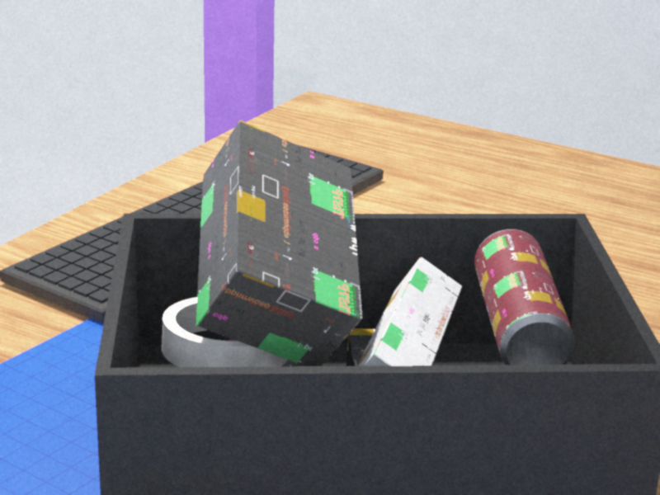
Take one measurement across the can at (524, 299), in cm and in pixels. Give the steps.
Real size: about 5.2 cm
Endpoints: (487, 310), (556, 290)
Size in the image = sqrt((556 - 487)^2 + (310 - 290)^2) = 72 px
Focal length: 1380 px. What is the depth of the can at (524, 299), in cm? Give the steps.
Depth = focal length * real size / size in the image = 1380 * 5.2 / 72 = 99.7 cm
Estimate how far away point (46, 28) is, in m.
4.54
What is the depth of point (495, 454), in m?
0.93
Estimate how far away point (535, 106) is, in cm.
396.2
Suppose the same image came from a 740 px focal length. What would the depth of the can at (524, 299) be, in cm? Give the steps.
Depth = focal length * real size / size in the image = 740 * 5.2 / 72 = 53.4 cm
